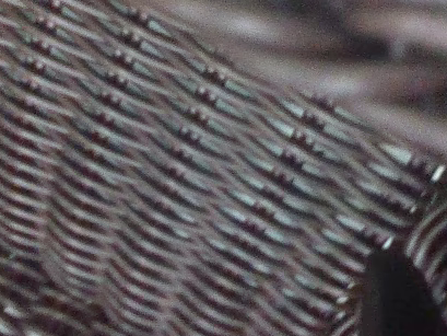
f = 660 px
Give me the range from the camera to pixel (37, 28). Its depth is about 185 millimeters.
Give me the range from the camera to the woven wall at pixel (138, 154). Its depth is about 188 millimeters.
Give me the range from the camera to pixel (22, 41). Its depth is about 188 millimeters.
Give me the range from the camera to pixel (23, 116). Its depth is about 195 millimeters.
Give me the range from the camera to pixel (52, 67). Its depth is about 187 millimeters.
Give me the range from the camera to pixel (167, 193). Its depth is about 188 millimeters.
